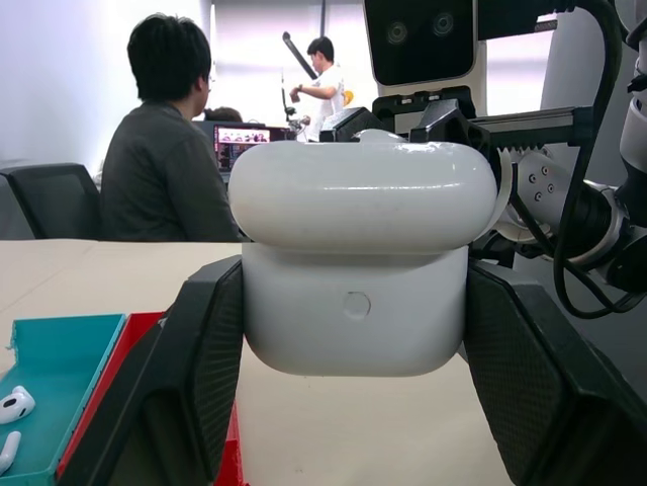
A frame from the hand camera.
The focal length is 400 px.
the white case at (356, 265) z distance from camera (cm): 8.3
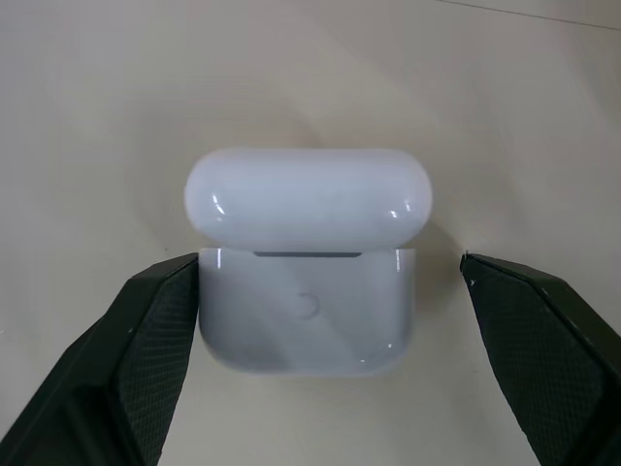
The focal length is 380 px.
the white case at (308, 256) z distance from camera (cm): 8.3
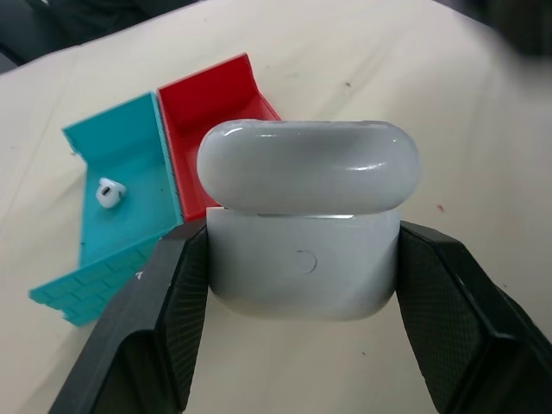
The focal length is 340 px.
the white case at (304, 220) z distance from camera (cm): 8.4
